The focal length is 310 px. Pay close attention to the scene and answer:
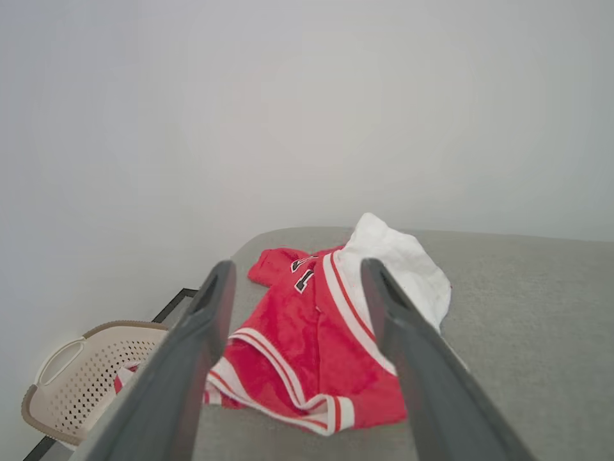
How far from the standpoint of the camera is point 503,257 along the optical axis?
0.40 metres

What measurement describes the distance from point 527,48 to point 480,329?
421 mm

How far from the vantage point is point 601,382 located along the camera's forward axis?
0.787ft

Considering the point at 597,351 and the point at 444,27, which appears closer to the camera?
the point at 597,351

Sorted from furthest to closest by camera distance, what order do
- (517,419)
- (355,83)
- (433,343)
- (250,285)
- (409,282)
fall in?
1. (355,83)
2. (250,285)
3. (409,282)
4. (517,419)
5. (433,343)

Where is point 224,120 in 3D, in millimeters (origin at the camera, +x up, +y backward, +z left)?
(233, -657, 175)

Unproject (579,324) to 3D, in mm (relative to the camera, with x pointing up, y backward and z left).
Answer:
(-87, -290, -252)

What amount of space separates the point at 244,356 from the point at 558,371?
0.847 feet

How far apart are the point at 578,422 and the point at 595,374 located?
0.05 metres

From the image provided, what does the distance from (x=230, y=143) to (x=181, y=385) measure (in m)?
0.67

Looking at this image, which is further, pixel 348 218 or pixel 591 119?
pixel 348 218

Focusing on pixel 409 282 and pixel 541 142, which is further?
pixel 541 142

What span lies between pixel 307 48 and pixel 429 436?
0.59 m

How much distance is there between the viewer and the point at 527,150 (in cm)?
52.2

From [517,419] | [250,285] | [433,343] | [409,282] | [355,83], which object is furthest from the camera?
[355,83]

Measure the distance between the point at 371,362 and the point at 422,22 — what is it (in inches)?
18.88

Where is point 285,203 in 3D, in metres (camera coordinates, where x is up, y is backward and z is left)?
(0.062, -0.714, 0.050)

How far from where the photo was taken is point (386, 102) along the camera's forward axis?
0.54m

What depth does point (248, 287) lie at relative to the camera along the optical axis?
1.354 ft

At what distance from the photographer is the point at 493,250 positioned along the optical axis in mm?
416

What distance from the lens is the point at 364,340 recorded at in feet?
0.91

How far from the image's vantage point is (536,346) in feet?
0.90

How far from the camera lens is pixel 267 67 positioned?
0.57 meters
